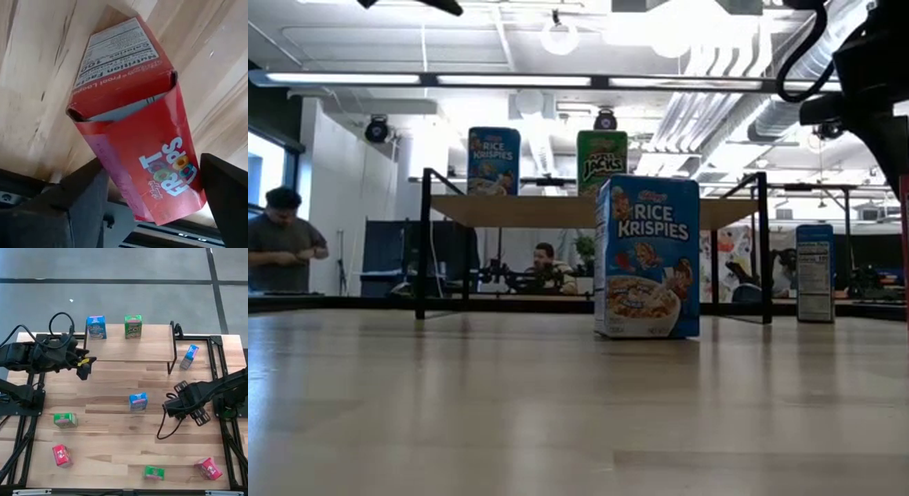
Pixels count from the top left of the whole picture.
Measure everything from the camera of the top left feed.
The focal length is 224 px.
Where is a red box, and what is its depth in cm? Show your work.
Position in the image: (140, 144)
Endpoints: (95, 154), (182, 100)
Apparent span = √((182 - 95)² + (154 - 100)²) = 102 px
Physical span ≈ 3.8 cm
Depth = focal length × physical span / apparent span = 224 × 3.8 / 102 = 8.3 cm
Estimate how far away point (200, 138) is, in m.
0.25
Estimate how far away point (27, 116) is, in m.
0.21
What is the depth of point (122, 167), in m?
0.09
